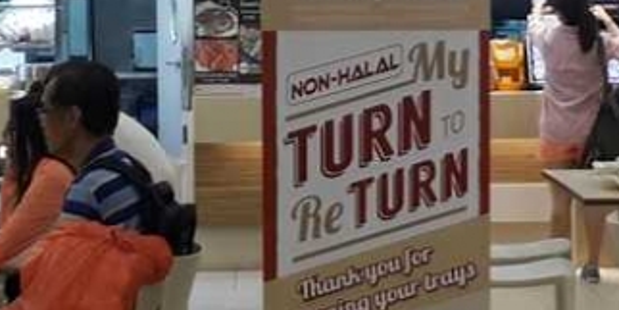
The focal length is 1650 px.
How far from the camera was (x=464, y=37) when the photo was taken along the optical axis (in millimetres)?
3714

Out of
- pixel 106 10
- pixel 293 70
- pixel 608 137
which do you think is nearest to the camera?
pixel 293 70

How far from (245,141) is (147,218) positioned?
14.5 feet

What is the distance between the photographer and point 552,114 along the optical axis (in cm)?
835

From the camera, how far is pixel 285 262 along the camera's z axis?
378 cm

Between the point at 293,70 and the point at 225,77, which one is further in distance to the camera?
the point at 225,77

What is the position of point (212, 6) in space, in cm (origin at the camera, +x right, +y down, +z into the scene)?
(-51, -77, 864)

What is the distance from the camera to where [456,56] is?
3.72 m

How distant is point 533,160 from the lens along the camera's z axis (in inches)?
348

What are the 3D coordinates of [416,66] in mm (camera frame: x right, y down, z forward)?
(241, -200, 3718)

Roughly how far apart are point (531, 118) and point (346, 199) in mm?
5195

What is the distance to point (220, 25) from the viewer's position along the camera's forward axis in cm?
863

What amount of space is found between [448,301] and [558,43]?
466 cm

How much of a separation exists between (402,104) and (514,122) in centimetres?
518

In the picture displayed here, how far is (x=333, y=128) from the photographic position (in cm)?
372

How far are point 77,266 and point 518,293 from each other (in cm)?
469

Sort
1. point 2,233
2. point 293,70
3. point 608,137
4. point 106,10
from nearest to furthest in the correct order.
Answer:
point 293,70
point 2,233
point 608,137
point 106,10

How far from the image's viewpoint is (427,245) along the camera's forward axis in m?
3.78

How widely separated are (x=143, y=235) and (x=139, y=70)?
7469 mm

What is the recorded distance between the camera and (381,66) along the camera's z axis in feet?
12.2

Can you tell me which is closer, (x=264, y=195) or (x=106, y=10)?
(x=264, y=195)

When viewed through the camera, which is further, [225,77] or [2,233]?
[225,77]

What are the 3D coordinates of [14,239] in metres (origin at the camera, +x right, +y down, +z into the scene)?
(-0.81, 0.23, 4.56)
